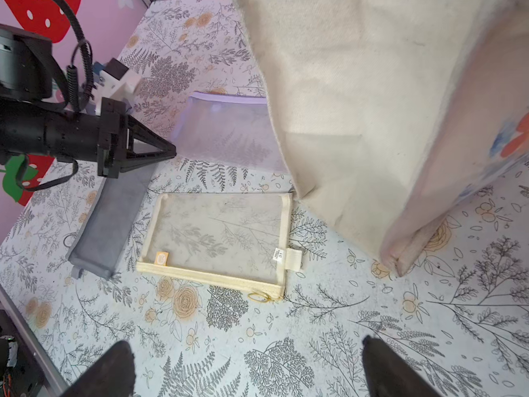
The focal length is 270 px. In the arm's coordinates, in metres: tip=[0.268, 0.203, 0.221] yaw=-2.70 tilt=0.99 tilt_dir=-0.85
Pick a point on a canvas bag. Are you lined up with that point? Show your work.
Canvas bag: at (430, 70)
Spot straight below the gripper: (331, 355)
Gap right in the image ≈ 0.090 m
Gap up in the image ≈ 0.121 m
Image right, in the arm's axes = (cos(yaw), sin(yaw)) = (cos(-2.70), sin(-2.70)) = (-0.904, -0.427)
Image up, in the arm's axes = (-sin(yaw), cos(yaw)) = (0.427, -0.904)
Move = gap right · image right + gap up · image up = 0.090 · (-0.904, -0.427) + 0.121 · (0.427, -0.904) = (-0.030, -0.148) m
New position = tip + move = (0.268, 0.203) + (-0.030, -0.148) = (0.238, 0.055) m
Length of the move = √((-0.030)² + (-0.148)²) = 0.151 m
Lined up (within 0.02 m)? 0.151 ≥ 0.02, so no
